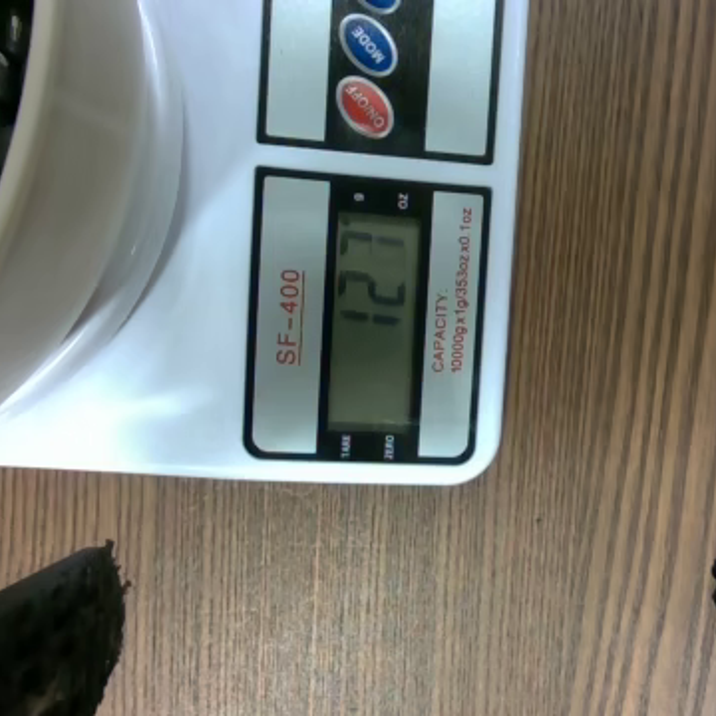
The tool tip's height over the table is 82 millimetres.
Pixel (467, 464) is 17 millimetres above the table.
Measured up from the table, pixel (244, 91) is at 22 millimetres.
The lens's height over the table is 174 millimetres.
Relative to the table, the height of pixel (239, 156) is 22 millimetres.
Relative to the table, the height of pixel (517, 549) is 0 millimetres.
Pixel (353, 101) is 20 millimetres above the table.
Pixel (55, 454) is 22 millimetres above the table.
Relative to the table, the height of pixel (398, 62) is 18 millimetres.
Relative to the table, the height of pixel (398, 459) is 19 millimetres.
